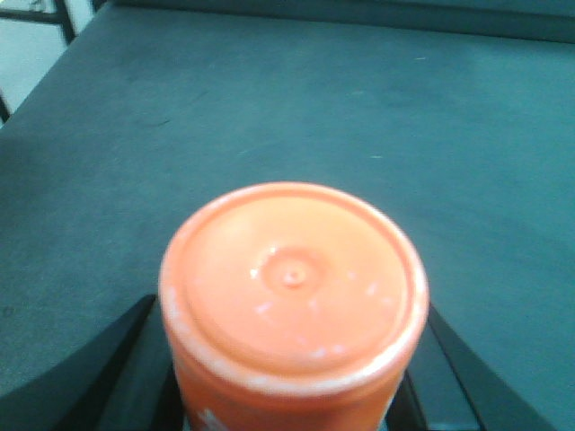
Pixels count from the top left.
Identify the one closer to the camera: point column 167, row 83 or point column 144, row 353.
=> point column 144, row 353
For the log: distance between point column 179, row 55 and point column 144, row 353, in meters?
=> 0.585
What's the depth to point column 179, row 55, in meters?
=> 0.618
